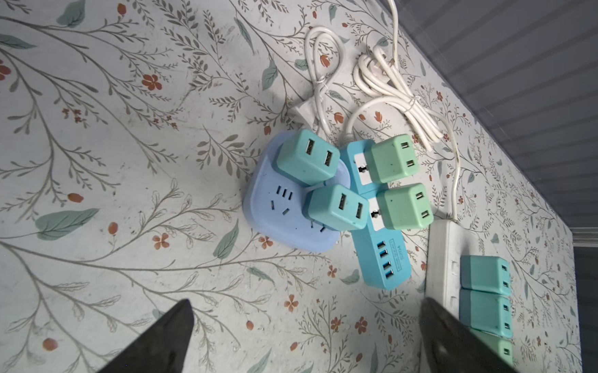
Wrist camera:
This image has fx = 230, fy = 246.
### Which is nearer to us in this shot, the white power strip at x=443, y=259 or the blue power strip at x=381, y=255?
The blue power strip

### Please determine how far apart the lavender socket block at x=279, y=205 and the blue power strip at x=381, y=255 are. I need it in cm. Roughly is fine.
13 centimetres

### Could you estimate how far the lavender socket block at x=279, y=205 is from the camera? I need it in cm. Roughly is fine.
21 centimetres

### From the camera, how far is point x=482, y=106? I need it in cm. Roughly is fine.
49 centimetres

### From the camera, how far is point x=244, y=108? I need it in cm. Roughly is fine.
24 centimetres

